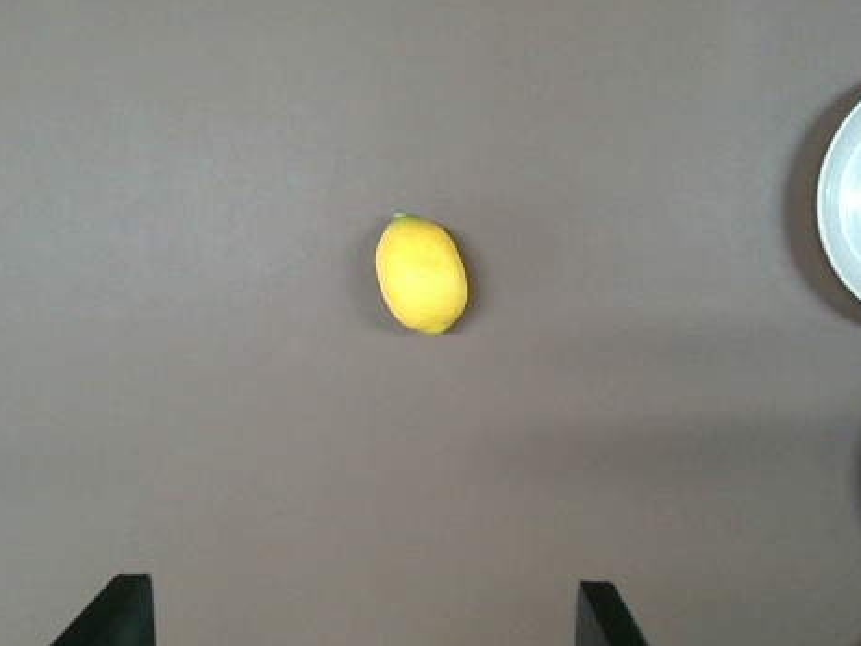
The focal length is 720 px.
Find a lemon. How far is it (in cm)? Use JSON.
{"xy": [419, 263], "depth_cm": 50.1}
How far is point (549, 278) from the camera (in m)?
0.558
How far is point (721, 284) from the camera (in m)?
0.553
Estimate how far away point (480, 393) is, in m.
0.570
